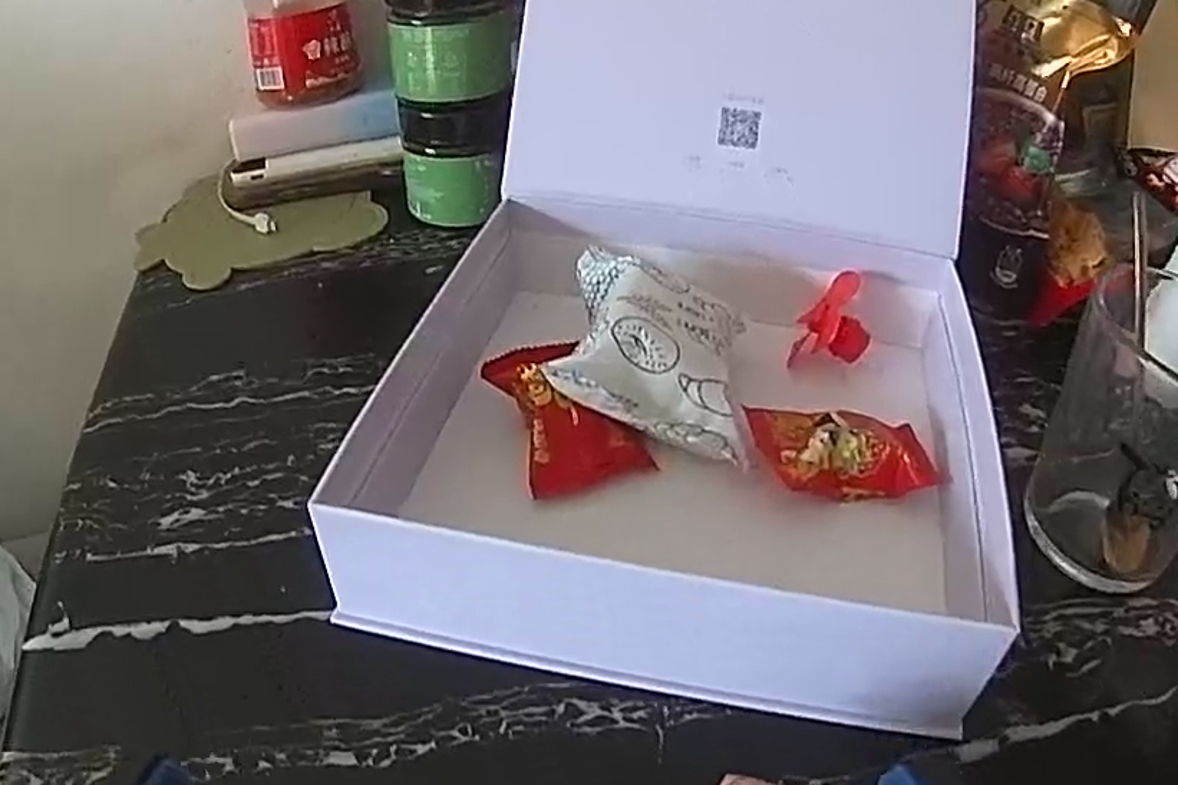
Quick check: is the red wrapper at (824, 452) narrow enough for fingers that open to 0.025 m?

no

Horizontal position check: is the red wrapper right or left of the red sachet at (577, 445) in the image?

right

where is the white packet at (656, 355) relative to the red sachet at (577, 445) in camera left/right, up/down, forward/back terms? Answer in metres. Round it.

0.03 m right, then 0.03 m up, then 0.02 m back

